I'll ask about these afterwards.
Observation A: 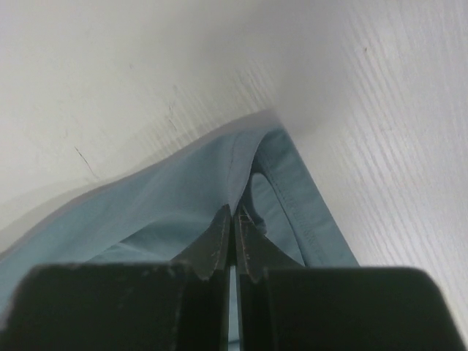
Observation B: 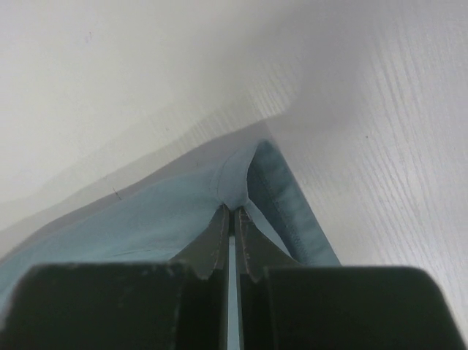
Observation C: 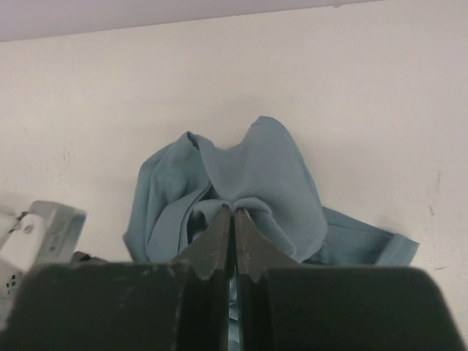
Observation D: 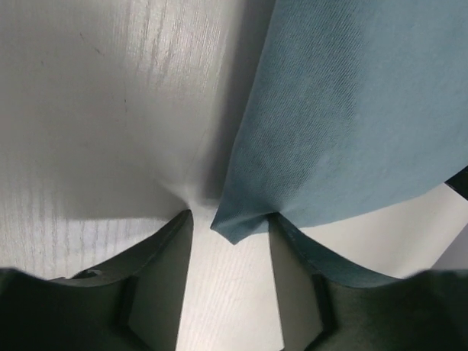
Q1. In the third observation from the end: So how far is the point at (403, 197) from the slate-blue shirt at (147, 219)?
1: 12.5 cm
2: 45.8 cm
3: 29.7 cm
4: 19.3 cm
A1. 4

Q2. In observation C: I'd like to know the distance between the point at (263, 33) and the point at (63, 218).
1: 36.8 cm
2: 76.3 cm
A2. 1

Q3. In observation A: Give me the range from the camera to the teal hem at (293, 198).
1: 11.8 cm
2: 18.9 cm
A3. 2

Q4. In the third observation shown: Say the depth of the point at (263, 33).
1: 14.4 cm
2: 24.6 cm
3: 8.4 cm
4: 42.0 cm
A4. 4

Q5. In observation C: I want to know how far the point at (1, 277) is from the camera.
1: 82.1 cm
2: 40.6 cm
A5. 2

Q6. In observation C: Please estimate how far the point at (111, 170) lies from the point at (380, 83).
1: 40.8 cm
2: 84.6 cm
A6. 1

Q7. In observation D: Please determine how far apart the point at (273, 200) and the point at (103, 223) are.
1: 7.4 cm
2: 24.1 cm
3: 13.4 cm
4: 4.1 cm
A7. 1

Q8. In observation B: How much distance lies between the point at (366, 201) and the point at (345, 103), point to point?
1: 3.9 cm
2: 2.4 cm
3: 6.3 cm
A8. 3

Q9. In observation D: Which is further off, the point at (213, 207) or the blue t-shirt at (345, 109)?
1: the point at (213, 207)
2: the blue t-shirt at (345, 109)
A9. 1

